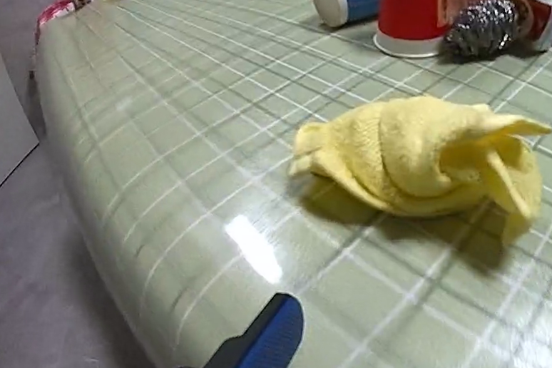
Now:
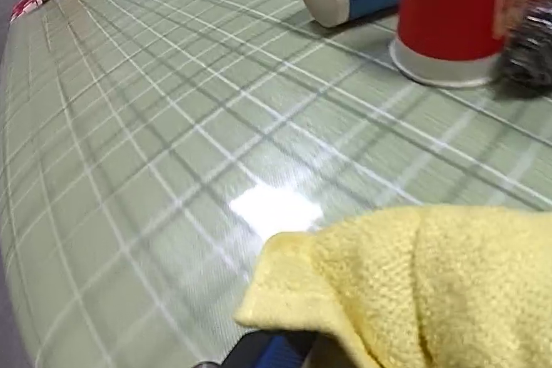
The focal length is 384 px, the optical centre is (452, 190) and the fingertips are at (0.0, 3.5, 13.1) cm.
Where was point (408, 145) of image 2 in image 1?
[380, 84]
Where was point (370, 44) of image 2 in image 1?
[361, 36]
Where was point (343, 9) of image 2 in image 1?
[344, 14]
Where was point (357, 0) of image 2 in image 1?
[353, 8]
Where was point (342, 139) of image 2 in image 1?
[341, 82]
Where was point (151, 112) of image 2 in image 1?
[211, 71]
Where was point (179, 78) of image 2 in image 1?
[229, 54]
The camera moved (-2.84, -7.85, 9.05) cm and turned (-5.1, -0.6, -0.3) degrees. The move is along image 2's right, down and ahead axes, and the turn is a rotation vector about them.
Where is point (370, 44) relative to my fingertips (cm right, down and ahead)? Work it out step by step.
In image 1: (361, 36)
Lens distortion: too large to triangulate
Depth: about 21.0 cm
Right of the camera: about -4.8 cm
Down from the camera: about -8.6 cm
From the fingertips = (right, down, depth) - fingertips = (-4.8, -8.6, 21.0) - (0.0, 3.5, 13.1) = (-4.8, -12.1, 7.9) cm
Between the fingers? no
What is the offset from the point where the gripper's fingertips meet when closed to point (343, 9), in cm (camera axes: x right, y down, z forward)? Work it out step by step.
In image 1: (344, 14)
Lens distortion: too large to triangulate
Depth: about 20.5 cm
Right of the camera: about -6.5 cm
Down from the camera: about -10.9 cm
From the fingertips = (right, down, depth) - fingertips = (-6.5, -10.9, 20.5) - (0.0, 3.5, 13.1) = (-6.5, -14.4, 7.4) cm
Between the fingers? no
